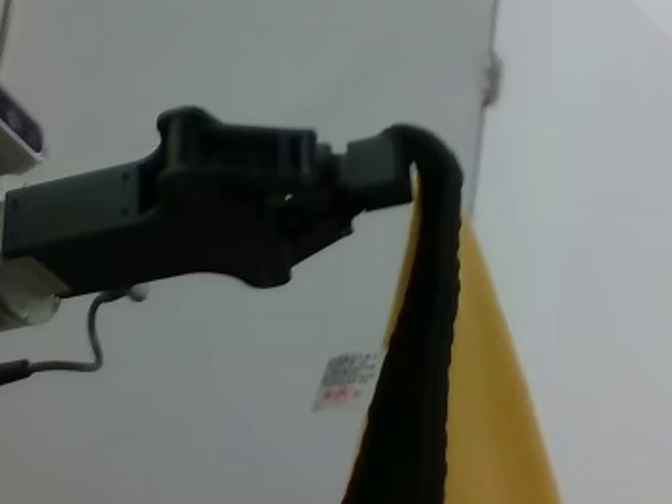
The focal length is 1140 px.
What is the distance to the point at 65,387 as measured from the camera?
76.4cm

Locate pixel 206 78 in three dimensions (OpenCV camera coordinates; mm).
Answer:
(-100, -134, 881)

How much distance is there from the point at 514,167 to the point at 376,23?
0.543 ft

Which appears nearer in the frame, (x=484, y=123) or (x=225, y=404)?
(x=225, y=404)

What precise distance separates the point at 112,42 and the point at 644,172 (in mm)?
398

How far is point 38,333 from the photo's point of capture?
2.509 feet

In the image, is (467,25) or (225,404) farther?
(467,25)

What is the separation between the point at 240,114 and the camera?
88.7 centimetres

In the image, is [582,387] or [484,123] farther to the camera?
[484,123]

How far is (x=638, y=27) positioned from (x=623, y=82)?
42 mm

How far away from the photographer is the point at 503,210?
95.3 cm

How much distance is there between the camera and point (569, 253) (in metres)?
0.870

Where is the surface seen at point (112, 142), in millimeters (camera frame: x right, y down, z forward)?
(-164, -80, 832)

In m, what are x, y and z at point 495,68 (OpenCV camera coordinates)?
(0.139, -0.160, 1.016)

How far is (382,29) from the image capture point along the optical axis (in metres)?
0.966

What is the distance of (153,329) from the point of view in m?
0.803

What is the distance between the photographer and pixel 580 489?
31.36 inches

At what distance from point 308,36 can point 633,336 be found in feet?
1.151

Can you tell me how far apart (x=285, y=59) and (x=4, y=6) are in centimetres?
22.2

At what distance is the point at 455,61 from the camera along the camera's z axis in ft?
3.273

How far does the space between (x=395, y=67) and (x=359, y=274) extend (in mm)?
191
